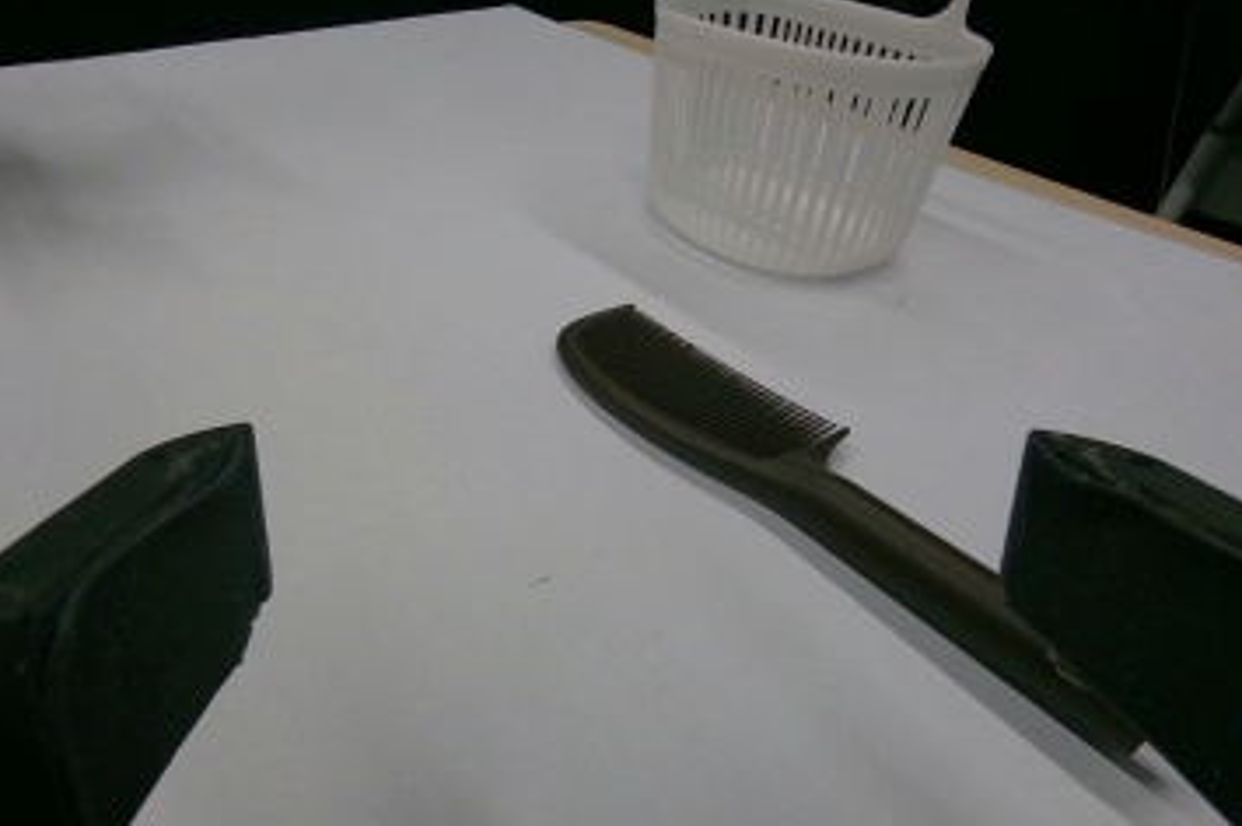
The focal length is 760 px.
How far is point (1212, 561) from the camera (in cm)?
6.4
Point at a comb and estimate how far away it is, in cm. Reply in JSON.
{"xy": [690, 404], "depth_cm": 25.5}
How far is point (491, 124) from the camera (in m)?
0.46
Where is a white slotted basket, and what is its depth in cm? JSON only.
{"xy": [813, 85], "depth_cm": 27.7}
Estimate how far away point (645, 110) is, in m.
0.49
